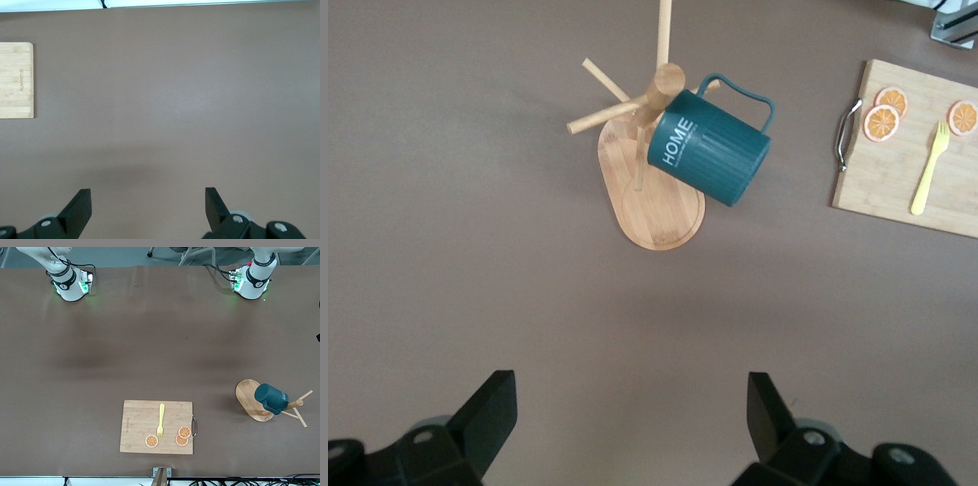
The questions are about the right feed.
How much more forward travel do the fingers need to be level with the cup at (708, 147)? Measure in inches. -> 8.1 in.
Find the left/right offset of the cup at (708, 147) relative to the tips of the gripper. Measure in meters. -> Right: 0.057 m.
